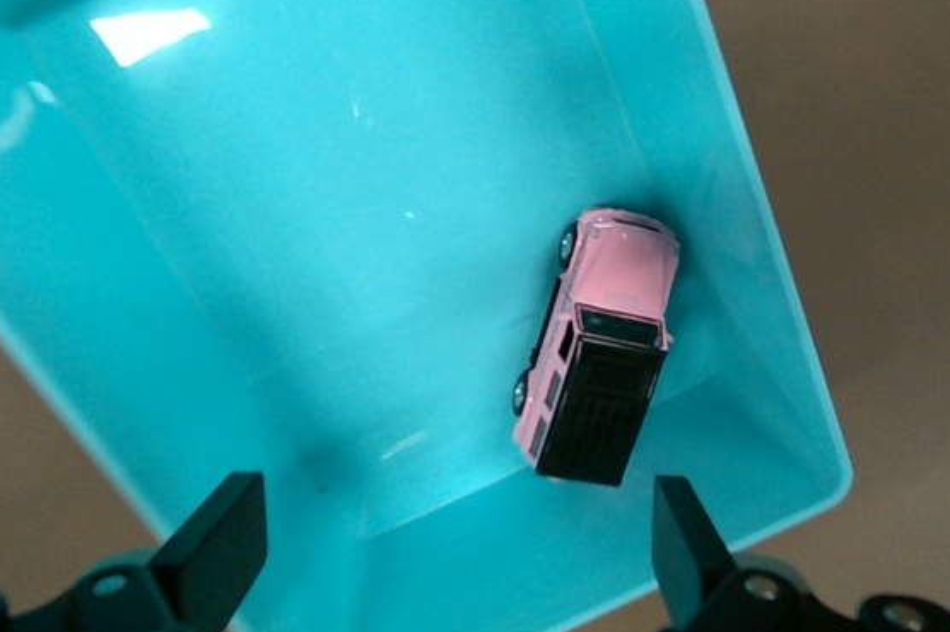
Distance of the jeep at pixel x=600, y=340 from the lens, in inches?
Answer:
Approximately 11.1 in
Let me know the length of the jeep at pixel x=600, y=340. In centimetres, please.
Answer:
Approximately 12.8 cm
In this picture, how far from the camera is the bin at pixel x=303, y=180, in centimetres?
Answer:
Approximately 30.7 cm
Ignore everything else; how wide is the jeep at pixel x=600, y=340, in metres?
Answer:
Approximately 0.057 m
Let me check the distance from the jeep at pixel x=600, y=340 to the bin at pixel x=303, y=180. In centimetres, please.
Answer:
Approximately 15.4 cm
